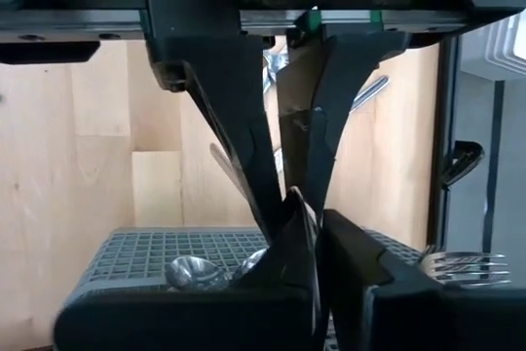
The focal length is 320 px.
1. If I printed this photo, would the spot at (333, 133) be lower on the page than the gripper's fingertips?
No.
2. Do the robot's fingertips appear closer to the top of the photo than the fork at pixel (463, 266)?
Yes.
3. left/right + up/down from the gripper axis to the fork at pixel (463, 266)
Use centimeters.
It's 13.3 cm right and 10.4 cm down in the gripper's frame.
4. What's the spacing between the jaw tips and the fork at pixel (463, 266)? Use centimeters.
About 20.4 cm.
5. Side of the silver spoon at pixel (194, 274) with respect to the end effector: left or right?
Easy: left.
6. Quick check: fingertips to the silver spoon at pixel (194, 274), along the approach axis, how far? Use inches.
Around 3.2 in to go.
